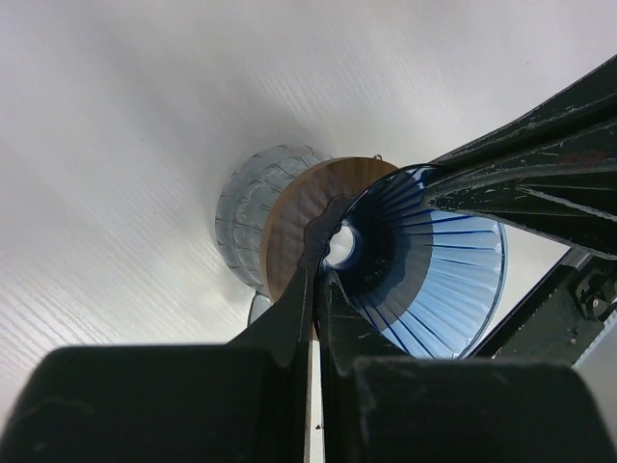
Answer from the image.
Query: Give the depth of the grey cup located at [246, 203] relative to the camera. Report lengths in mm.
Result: 250
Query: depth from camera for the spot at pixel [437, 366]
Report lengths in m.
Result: 0.033
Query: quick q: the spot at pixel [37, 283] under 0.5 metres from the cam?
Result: Yes.
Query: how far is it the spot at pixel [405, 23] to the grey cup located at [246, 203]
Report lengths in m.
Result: 0.189
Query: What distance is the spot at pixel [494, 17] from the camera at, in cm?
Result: 32.3
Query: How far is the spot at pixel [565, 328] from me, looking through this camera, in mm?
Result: 452
